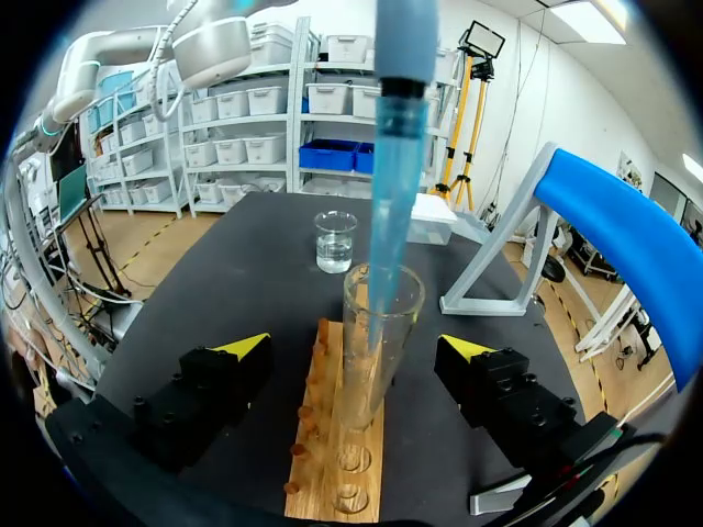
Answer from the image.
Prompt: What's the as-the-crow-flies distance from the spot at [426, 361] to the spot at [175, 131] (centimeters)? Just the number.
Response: 283.2

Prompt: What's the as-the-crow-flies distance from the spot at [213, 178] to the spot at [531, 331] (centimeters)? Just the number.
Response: 275.1

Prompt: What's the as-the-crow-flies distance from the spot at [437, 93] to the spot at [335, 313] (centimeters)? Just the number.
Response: 211.8

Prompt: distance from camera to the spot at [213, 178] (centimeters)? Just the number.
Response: 208.2

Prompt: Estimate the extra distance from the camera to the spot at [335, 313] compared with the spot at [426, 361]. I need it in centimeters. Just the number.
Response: 5.5

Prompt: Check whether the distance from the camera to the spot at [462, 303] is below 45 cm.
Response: yep

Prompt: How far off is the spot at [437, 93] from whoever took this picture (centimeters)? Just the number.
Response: 158.7

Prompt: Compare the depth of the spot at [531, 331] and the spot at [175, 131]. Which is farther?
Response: spot at [175, 131]

